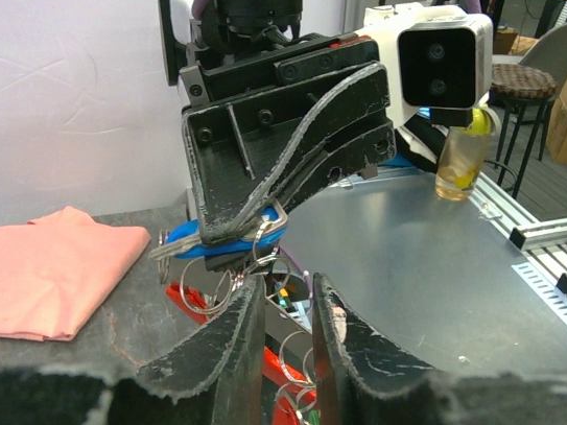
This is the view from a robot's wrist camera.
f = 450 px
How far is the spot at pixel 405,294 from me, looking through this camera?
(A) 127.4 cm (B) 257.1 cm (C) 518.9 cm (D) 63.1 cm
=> (D)
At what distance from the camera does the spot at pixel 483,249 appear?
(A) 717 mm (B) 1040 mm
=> (A)
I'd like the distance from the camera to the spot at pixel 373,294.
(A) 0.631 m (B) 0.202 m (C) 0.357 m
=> (A)
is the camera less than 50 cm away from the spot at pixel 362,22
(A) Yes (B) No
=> (B)
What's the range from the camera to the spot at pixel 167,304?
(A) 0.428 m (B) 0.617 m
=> (B)
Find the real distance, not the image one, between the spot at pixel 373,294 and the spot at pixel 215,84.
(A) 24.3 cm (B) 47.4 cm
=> (B)
